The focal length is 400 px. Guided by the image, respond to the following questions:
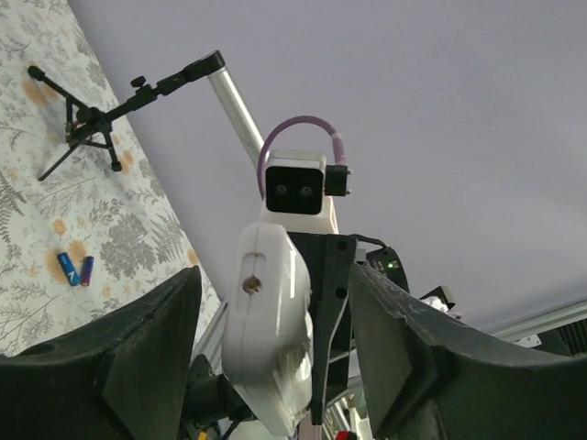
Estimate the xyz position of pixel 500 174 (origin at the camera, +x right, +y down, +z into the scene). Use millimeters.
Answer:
(415, -91, 800)

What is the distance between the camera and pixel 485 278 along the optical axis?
854mm

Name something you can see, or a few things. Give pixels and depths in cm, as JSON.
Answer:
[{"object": "tripod", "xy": [91, 119], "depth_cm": 54.4}, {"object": "remote control", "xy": [269, 338], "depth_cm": 11.0}]

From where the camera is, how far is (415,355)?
0.256ft

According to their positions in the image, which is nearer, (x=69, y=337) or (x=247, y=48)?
(x=69, y=337)

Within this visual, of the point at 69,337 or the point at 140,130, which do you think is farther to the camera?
the point at 140,130

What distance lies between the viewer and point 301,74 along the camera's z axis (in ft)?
2.566

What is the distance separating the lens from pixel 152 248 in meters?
0.687

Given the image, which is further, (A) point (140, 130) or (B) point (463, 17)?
(A) point (140, 130)

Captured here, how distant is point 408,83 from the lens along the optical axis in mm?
771

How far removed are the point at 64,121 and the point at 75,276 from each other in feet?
0.860

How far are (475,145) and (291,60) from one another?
15.84 inches

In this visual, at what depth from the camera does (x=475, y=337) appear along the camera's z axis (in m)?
0.080

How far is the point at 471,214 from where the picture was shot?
0.823 m

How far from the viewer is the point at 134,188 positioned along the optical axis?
711 mm

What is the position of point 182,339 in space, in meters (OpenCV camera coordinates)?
(-0.032, 0.034, 0.112)

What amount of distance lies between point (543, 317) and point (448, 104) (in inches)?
19.79

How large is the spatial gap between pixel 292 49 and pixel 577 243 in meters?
0.707
